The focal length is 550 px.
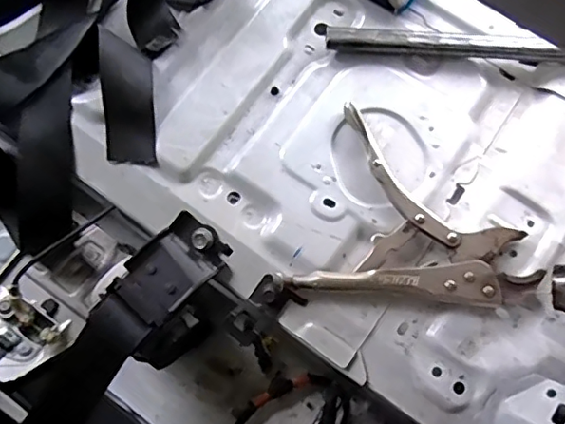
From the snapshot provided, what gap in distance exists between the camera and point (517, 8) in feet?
1.278

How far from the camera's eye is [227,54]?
531mm

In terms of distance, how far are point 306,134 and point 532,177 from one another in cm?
20.1

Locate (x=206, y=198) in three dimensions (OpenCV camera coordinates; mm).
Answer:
(-68, -12, 492)

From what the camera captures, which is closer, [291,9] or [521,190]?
[521,190]

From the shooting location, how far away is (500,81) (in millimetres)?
520

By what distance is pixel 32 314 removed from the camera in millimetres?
536

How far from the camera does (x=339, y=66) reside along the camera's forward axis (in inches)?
20.44

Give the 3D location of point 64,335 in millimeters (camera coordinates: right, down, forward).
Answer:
(-218, 123, 548)

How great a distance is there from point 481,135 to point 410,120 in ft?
0.222

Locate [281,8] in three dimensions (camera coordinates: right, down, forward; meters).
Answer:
(-0.001, -0.199, 0.535)

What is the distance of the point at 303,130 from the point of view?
0.498 metres

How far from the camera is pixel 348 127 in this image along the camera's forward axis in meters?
0.494

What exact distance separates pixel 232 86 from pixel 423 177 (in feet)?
0.642

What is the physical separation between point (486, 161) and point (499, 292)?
0.399ft

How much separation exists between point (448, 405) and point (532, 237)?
0.155 metres

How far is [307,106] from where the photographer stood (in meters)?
0.505

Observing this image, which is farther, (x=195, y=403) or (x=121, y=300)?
(x=195, y=403)

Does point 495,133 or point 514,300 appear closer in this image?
point 514,300

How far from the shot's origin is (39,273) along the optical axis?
0.574 meters

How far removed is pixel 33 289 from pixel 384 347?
0.362 m

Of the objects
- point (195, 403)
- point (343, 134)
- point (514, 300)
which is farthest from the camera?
point (195, 403)

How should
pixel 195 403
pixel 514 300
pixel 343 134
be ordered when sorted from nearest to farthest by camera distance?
pixel 514 300 < pixel 343 134 < pixel 195 403
